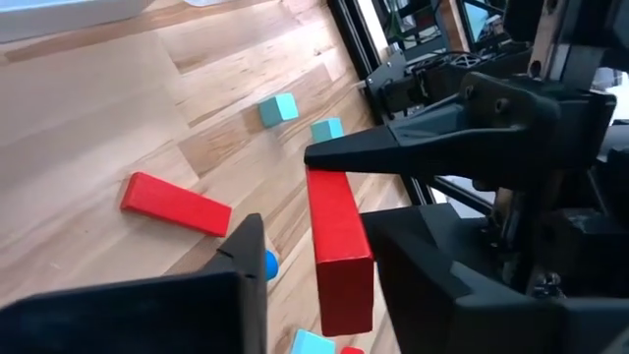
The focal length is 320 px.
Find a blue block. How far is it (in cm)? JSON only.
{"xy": [326, 129], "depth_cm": 42.5}
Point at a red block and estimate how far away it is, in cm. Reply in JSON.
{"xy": [153, 198], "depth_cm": 24.8}
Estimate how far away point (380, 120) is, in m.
0.58
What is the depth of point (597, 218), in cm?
11.5
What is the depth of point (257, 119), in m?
0.36
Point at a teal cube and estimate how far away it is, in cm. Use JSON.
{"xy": [278, 108], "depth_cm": 35.2}
